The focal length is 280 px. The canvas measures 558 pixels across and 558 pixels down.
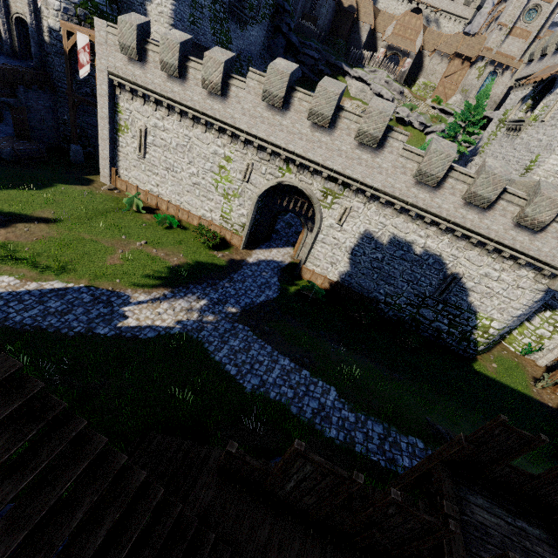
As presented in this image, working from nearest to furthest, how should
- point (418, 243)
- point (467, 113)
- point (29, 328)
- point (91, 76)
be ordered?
point (29, 328), point (418, 243), point (91, 76), point (467, 113)

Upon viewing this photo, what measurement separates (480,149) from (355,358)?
33.4 meters

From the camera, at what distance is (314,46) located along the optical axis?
1642 inches

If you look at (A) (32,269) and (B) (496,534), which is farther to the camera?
(A) (32,269)

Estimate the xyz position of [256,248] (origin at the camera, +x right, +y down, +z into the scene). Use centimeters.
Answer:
(-189, -263, 2375)

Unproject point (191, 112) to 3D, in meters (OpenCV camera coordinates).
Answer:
(-5.86, -11.17, 18.67)

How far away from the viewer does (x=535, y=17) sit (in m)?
38.3

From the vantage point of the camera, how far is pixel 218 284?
18.4 m

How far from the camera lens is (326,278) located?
2162 cm

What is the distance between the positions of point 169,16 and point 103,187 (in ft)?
48.0

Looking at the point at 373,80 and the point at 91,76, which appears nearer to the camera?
the point at 91,76

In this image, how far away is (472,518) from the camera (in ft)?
22.1

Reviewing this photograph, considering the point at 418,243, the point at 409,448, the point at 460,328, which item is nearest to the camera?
the point at 409,448

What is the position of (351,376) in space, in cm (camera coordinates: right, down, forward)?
(363, 485, 1391)

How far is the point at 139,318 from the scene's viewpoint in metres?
14.3

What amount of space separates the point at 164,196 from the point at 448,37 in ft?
192

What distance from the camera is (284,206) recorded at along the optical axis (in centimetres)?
2073

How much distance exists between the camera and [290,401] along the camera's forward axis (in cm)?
1226

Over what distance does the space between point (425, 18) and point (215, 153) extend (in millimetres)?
66287

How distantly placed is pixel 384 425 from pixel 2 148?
1241 inches

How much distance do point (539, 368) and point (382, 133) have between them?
23269 mm

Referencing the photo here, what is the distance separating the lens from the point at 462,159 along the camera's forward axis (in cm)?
3619

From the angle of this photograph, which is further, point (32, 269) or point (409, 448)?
point (32, 269)
